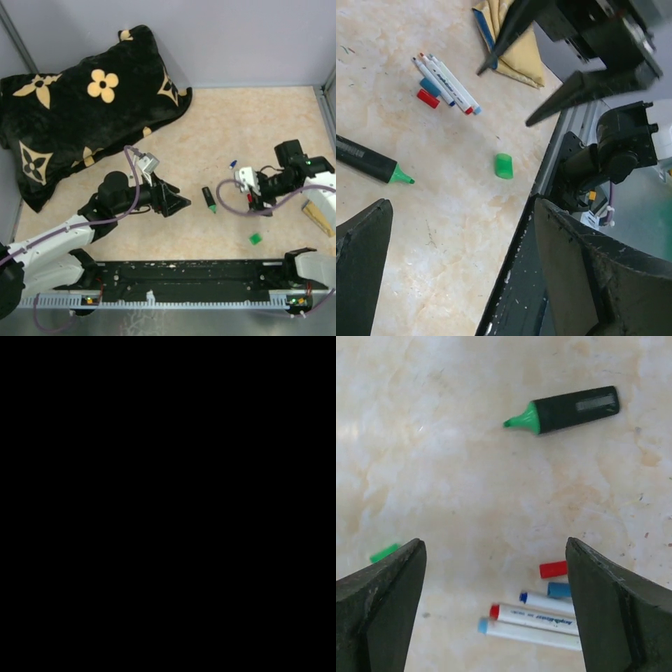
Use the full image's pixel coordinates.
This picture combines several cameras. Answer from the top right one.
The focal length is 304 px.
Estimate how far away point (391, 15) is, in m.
0.44
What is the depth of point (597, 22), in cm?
23.8
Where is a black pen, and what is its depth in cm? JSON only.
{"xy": [364, 159], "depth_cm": 30.7}
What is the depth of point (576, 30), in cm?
26.0
